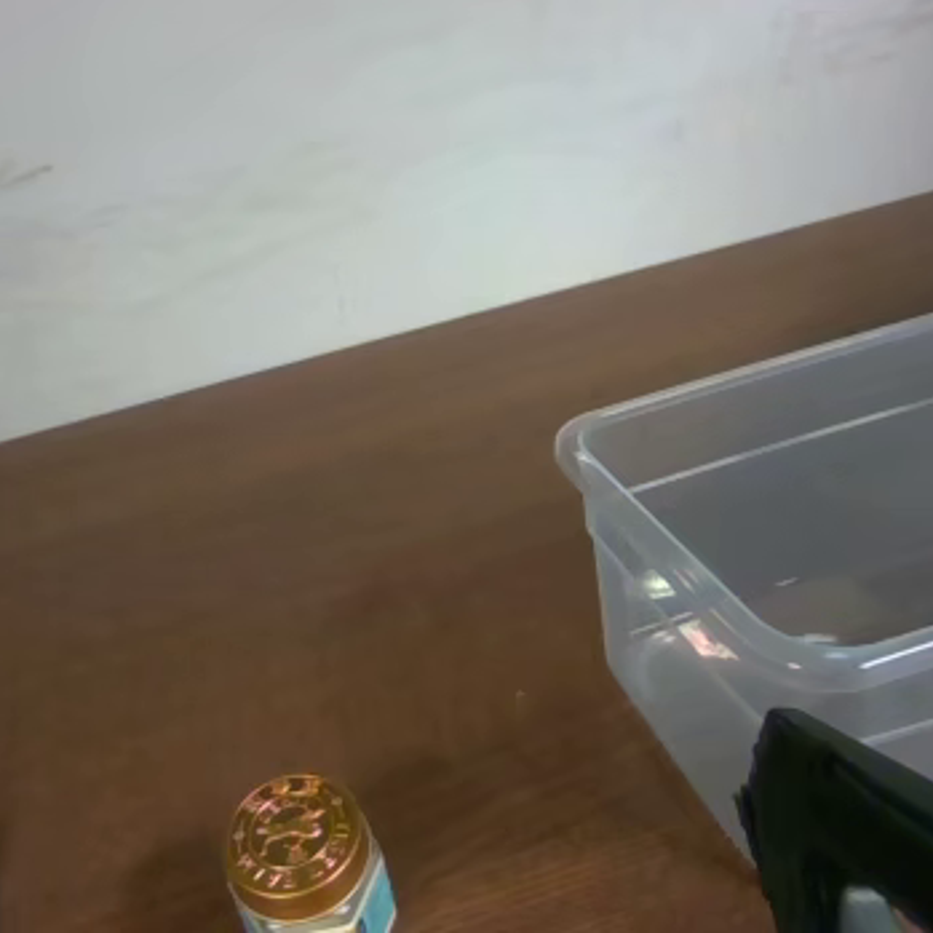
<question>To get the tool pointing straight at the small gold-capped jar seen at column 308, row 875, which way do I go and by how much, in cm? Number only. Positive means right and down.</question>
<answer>-0.7, 11.8</answer>
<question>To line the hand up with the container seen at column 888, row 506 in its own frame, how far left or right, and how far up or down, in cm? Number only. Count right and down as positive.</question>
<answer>21.6, 9.6</answer>
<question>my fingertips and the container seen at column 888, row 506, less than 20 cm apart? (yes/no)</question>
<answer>No.</answer>
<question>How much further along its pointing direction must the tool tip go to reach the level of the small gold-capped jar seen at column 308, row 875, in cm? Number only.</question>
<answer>7.7</answer>
